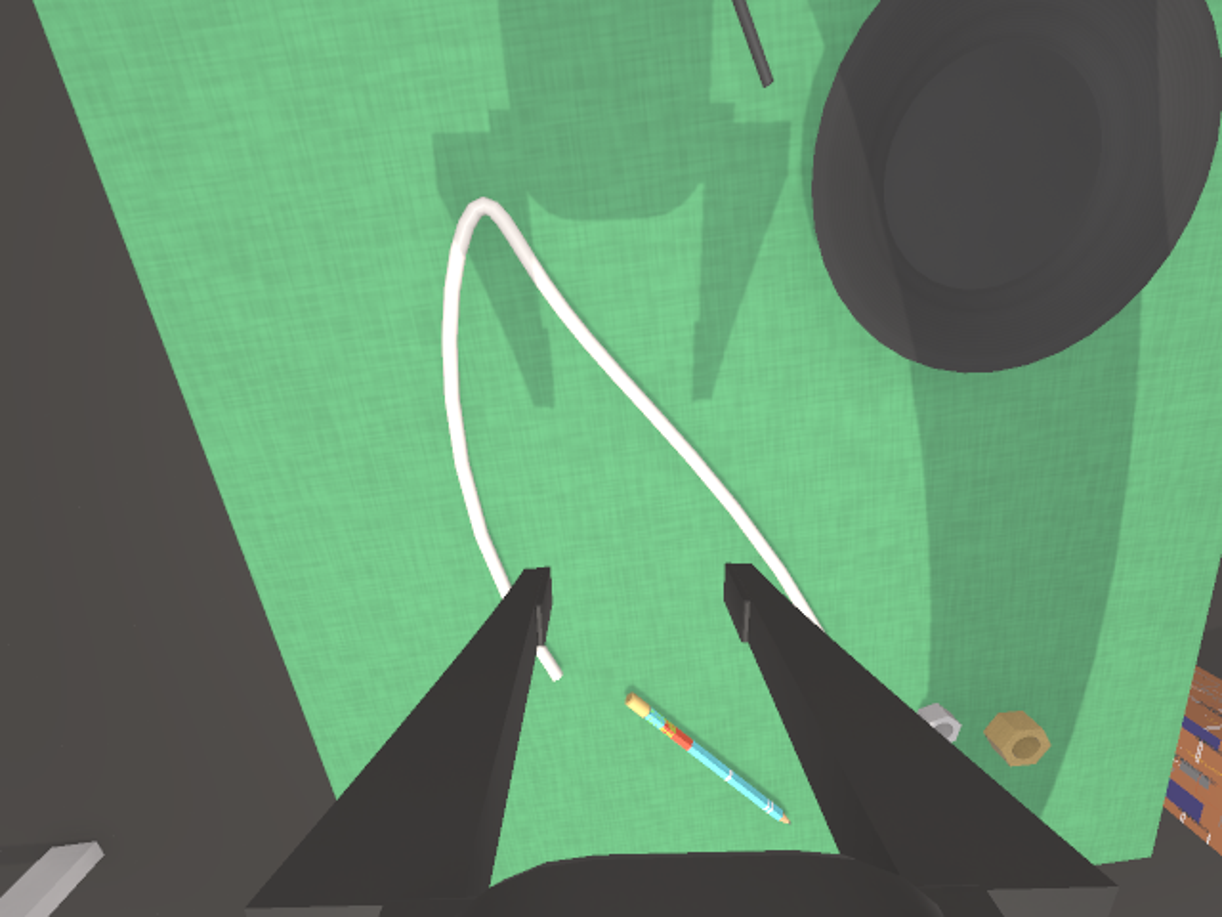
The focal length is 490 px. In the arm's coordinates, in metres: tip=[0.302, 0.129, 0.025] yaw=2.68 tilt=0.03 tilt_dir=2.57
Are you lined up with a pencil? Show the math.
Pencil: pixel (703, 757)
Going straight down, the gripper lands at: (623, 506)
Gap right in the image ≈ 0.044 m
Gap up in the image ≈ -0.153 m
Image right, in the arm's axes = (cos(yaw), sin(yaw)) = (cos(2.68), sin(2.68)) = (-0.895, 0.445)
Image up, in the arm's axes = (-sin(yaw), cos(yaw)) = (-0.445, -0.895)
Move = gap right × image right + gap up × image up = 0.044 × (-0.895, 0.445) + (-0.153) × (-0.445, -0.895) = (0.029, 0.157) m
New position = tip + move = (0.302, 0.129) + (0.029, 0.157) = (0.331, 0.286) m
Length of the move = √(0.029² + 0.157²) = 0.160 m
Lined up (within 0.02 m)? 0.160 ≥ 0.02, so no
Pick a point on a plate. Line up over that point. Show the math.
Plate: pixel (1011, 169)
Going straight down, the gripper lands at: (623, 506)
Gap right in the image ≈ 0.165 m
Gap up in the image ≈ 0.148 m
Image right, in the arm's axes = (cos(yaw), sin(yaw)) = (cos(2.68), sin(2.68)) = (-0.895, 0.445)
Image up, in the arm's axes = (-sin(yaw), cos(yaw)) = (-0.445, -0.895)
Move = gap right × image right + gap up × image up = 0.165 × (-0.895, 0.445) + 0.148 × (-0.445, -0.895) = (-0.214, -0.059) m
New position = tip + move = (0.302, 0.129) + (-0.214, -0.059) = (0.088, 0.070) m
Length of the move = √((-0.214)² + (-0.059)²) = 0.222 m
Lined up before the move (within 0.02 m)? 0.222 ≥ 0.02, so no
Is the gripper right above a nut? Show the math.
Nut: pixel (940, 721)
Going straight down, the gripper lands at: (623, 506)
Gap right in the image ≈ 0.177 m
Gap up in the image ≈ -0.132 m
Image right, in the arm's axes = (cos(yaw), sin(yaw)) = (cos(2.68), sin(2.68)) = (-0.895, 0.445)
Image up, in the arm's axes = (-sin(yaw), cos(yaw)) = (-0.445, -0.895)
Move = gap right × image right + gap up × image up = 0.177 × (-0.895, 0.445) + (-0.132) × (-0.445, -0.895) = (-0.100, 0.197) m
New position = tip + move = (0.302, 0.129) + (-0.100, 0.197) = (0.202, 0.326) m
Length of the move = √((-0.100)² + 0.197²) = 0.221 m
Lined up (within 0.02 m)? 0.221 ≥ 0.02, so no
